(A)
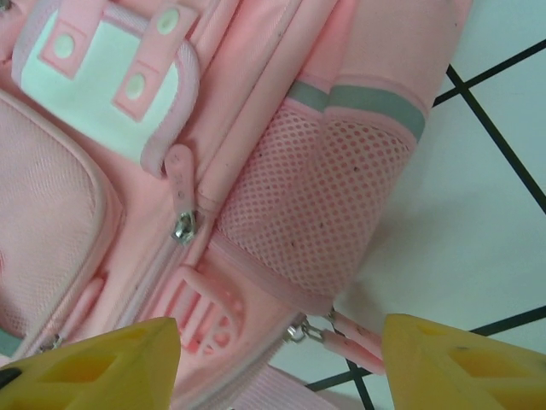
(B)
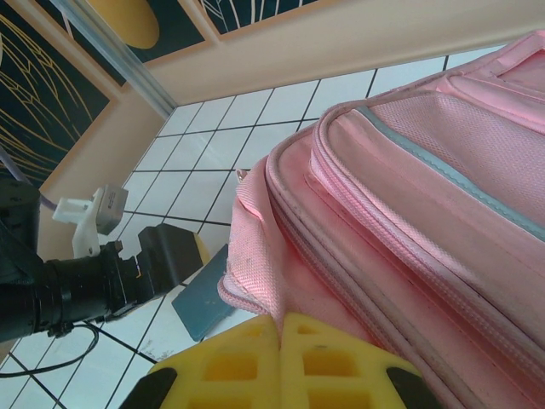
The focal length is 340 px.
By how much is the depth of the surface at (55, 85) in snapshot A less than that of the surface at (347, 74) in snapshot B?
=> 37.2cm.
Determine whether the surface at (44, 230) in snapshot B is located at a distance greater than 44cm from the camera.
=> Yes.
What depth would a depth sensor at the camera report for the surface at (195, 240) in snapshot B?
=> 33.0cm.
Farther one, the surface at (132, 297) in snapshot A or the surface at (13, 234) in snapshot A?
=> The surface at (13, 234) in snapshot A.
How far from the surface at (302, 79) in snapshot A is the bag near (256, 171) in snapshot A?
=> 4.6cm.
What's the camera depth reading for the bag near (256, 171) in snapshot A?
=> 14.0cm.
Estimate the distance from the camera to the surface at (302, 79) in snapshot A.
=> 14.8cm.
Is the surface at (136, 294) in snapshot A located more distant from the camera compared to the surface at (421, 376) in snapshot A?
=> Yes.
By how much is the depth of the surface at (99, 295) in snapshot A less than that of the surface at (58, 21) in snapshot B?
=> 50.2cm.
